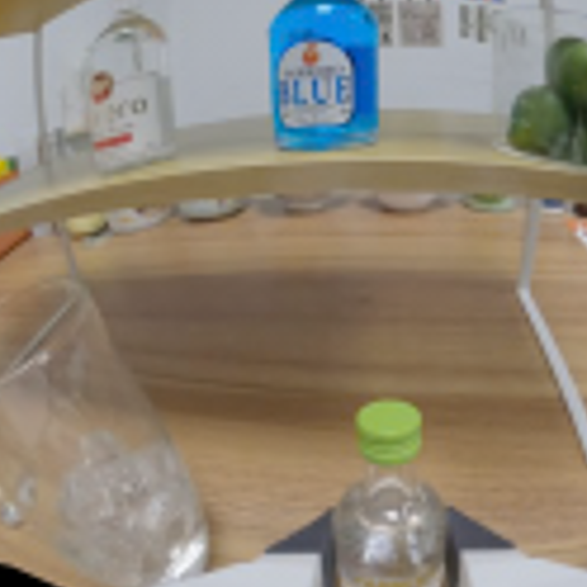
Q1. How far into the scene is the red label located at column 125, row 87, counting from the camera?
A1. 14.1 cm

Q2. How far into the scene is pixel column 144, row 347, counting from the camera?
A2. 33.1 cm

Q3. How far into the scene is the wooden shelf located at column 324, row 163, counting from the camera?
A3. 12.4 cm

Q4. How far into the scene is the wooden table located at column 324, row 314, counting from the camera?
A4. 34.2 cm

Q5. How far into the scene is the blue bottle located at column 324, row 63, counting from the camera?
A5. 12.0 cm

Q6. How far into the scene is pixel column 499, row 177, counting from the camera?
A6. 11.2 cm

